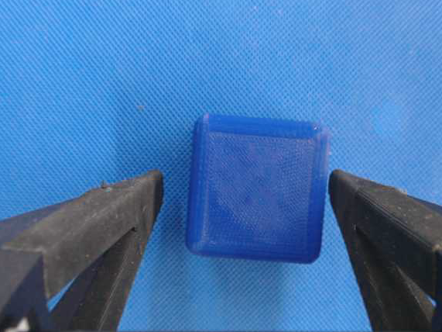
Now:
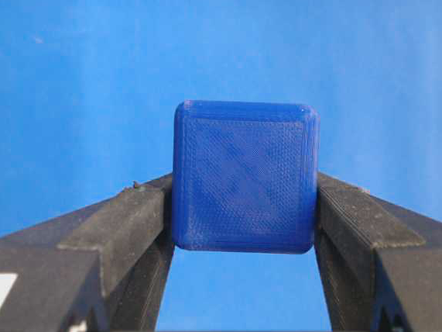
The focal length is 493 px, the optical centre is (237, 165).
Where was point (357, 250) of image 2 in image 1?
on the gripper
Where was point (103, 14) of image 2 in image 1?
out of view
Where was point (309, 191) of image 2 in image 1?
moved
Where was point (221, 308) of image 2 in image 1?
out of view
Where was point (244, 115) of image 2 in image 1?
moved
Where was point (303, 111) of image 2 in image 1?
moved
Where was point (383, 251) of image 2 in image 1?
on the gripper
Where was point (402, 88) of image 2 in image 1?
out of view
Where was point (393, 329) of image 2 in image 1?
on the gripper
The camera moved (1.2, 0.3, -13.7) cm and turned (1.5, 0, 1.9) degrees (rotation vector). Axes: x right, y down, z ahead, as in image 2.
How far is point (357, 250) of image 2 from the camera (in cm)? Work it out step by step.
In image 1: it moves with the camera, so can't triangulate
Depth by eye ≈ 10.1 cm
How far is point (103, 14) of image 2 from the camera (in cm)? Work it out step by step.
In image 1: out of view, so can't triangulate
Depth by eye ≈ 33.4 cm
